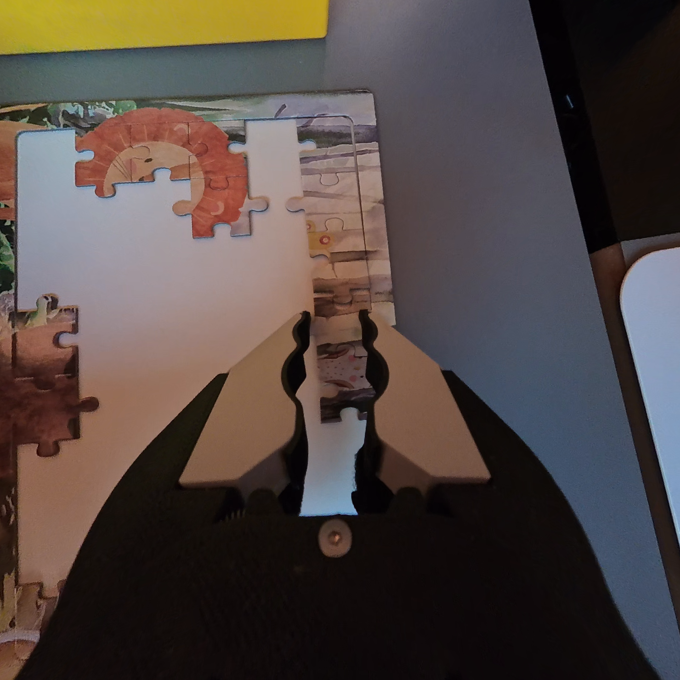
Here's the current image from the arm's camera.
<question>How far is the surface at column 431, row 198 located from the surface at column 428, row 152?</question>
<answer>Roughly 3 centimeters.</answer>
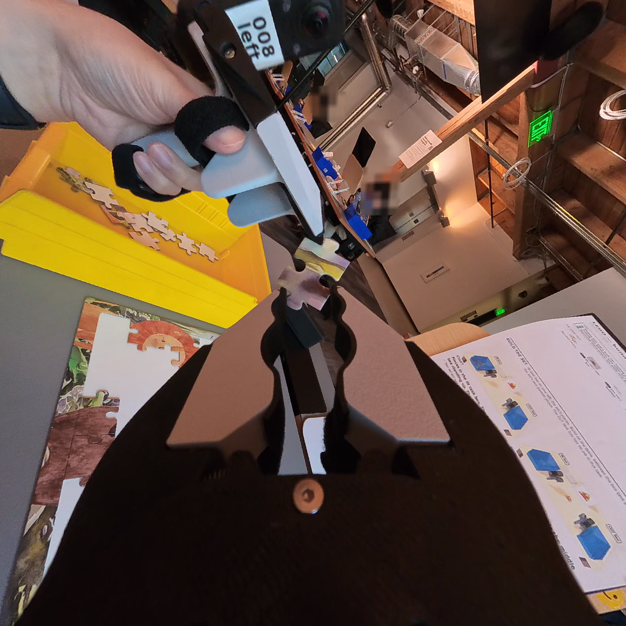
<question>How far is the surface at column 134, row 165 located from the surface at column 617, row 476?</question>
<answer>Roughly 56 centimeters.</answer>
